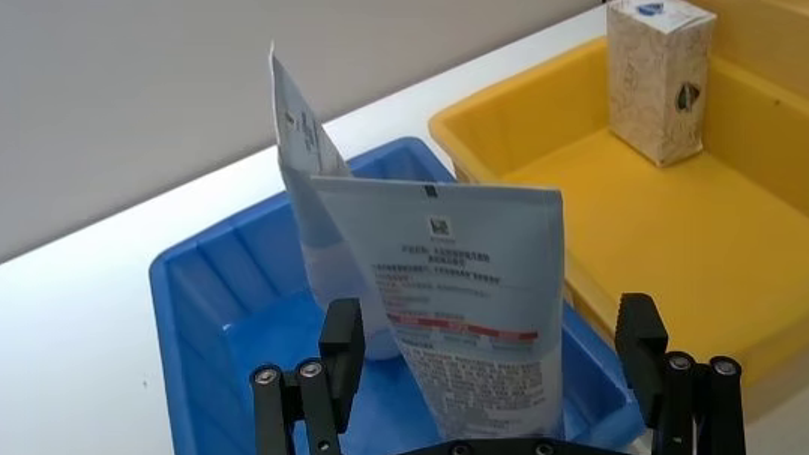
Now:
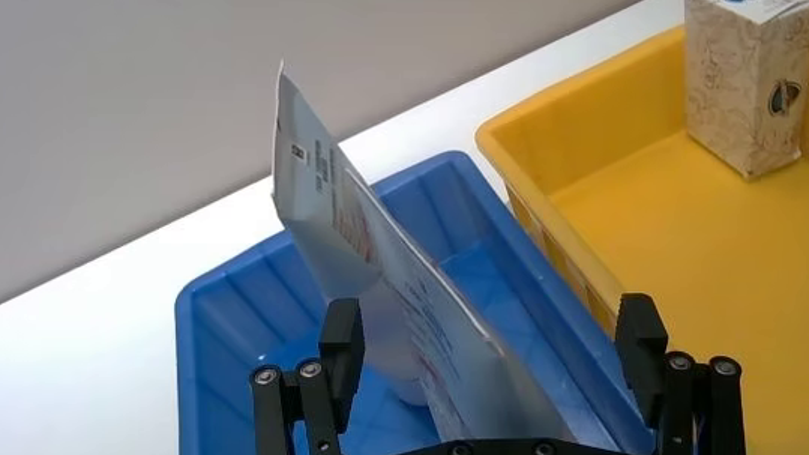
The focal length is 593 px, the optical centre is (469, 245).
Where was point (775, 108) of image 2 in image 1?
[680, 106]
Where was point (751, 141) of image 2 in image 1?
[662, 134]
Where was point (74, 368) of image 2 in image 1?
[32, 343]
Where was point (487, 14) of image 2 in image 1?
[432, 22]
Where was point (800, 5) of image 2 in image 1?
[698, 20]
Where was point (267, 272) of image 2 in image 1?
[236, 244]
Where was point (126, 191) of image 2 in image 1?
[82, 176]
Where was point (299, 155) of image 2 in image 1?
[290, 121]
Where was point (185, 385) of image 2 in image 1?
[166, 338]
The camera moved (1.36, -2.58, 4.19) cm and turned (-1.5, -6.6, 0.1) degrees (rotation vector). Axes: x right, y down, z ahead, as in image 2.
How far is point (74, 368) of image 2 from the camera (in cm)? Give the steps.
In image 1: (32, 343)
Lens distortion: small
Corrected for the turn = (32, 343) rotated by (1.5, 6.6, -0.1) degrees = (131, 321)
Parallax in x = 131 − 74 = 57 px
Pixels from centre = 131 − 469 = -338 px
Depth = (focal length × move right − pixels from centre × move ahead) / parallax = (593 × 1.36 − (-338) × 4.19) / 57 = (806.48 − (-1416.22)) / 57 = 2222.7 / 57 = 39.0 cm
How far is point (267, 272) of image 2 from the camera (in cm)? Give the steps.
In image 1: (236, 244)
Lens distortion: small
Corrected for the turn = (236, 244) rotated by (1.5, 6.6, -0.1) degrees = (312, 229)
Parallax in x = 312 − 267 = 45 px
Pixels from centre = 312 − 469 = -157 px
Depth = (focal length × move right − pixels from centre × move ahead) / parallax = (593 × 1.36 − (-157) × 4.19) / 45 = (806.48 − (-657.83)) / 45 = 1464.31 / 45 = 32.5 cm
